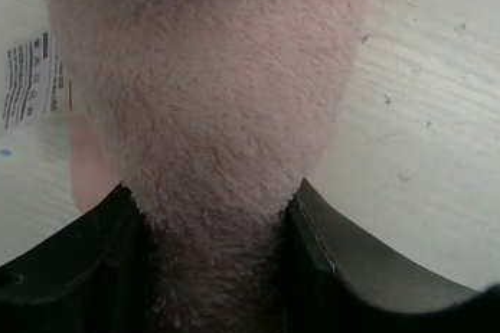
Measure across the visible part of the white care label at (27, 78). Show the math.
Real size: about 2.5 cm
Opposite edges: (19, 45), (38, 118)
Size in pixels = sqrt((38 - 19)^2 + (118 - 45)^2) = 75 px
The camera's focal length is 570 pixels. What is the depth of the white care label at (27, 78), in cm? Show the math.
Distance = focal length * real size / size in pixels = 570 * 2.5 / 75 = 19.0 cm
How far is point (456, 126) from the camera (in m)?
0.17
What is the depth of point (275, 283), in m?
0.12
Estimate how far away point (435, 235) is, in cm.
17.0
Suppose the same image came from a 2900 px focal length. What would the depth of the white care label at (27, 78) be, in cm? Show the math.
Distance = focal length * real size / size in pixels = 2900 * 2.5 / 75 = 96.7 cm
